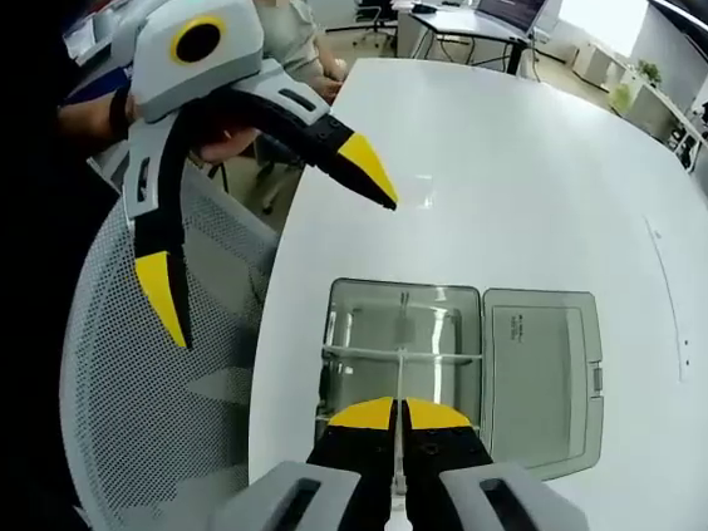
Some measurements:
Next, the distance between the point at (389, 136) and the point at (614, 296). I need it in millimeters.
379 mm
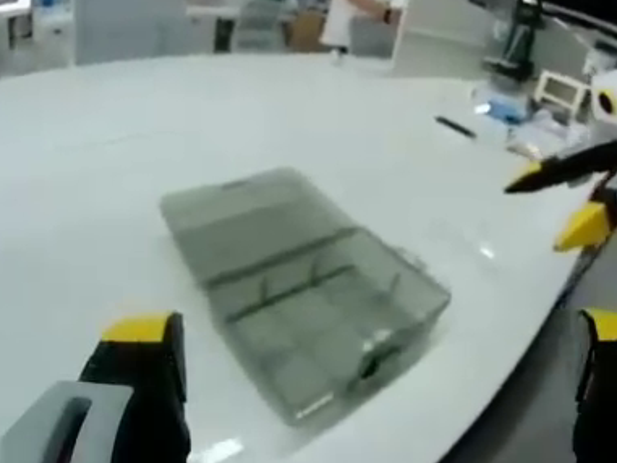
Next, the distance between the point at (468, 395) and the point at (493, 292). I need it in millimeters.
138 mm
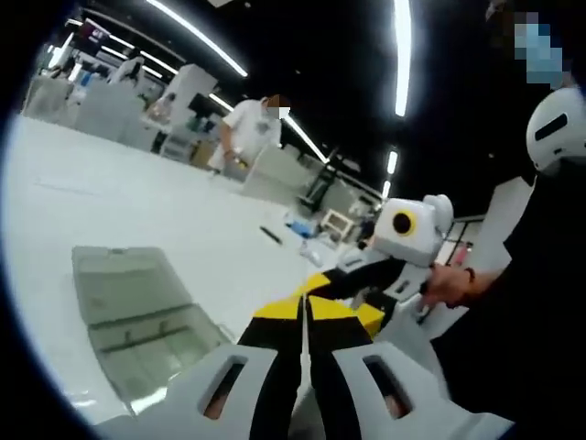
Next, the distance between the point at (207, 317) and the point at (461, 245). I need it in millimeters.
4400 mm
